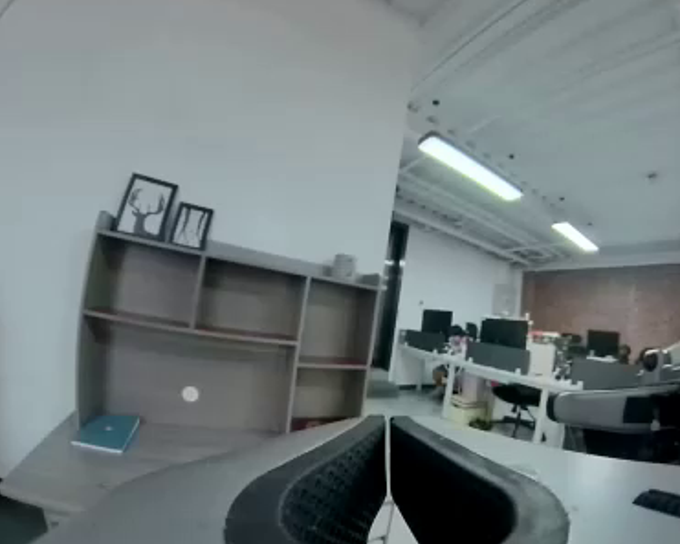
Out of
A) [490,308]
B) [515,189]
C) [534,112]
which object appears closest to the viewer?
[534,112]

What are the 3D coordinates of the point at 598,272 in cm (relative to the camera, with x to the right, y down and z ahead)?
(453.4, -4.6, 366.5)

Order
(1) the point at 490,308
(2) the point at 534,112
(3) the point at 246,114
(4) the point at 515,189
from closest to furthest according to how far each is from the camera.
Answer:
(3) the point at 246,114 < (2) the point at 534,112 < (4) the point at 515,189 < (1) the point at 490,308

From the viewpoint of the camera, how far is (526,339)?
2.28 metres

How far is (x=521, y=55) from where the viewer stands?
4.251 ft

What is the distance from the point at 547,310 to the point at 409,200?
11.514 ft

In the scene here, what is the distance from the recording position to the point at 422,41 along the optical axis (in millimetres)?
1453

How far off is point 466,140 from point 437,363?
135.87 inches

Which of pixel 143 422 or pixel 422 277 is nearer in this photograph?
pixel 143 422

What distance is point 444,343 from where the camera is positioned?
11.017 ft

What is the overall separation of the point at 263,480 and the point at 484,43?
2.15 meters

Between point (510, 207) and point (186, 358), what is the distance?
3.96 m

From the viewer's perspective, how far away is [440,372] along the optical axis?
13.273ft

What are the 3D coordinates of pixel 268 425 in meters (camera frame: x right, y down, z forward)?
(-0.262, 0.535, 0.893)

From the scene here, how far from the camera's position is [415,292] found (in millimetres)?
4080

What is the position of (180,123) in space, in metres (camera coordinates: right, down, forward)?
(-0.551, -0.502, 0.841)

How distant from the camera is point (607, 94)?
1.23 meters

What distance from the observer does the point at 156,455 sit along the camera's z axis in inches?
23.21

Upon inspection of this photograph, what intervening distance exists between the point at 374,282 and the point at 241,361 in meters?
0.53

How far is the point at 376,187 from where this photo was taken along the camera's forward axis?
44.30 inches

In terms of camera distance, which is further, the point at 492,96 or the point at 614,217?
the point at 614,217

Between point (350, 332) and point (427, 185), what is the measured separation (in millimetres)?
2555

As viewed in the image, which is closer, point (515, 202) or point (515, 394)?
point (515, 394)
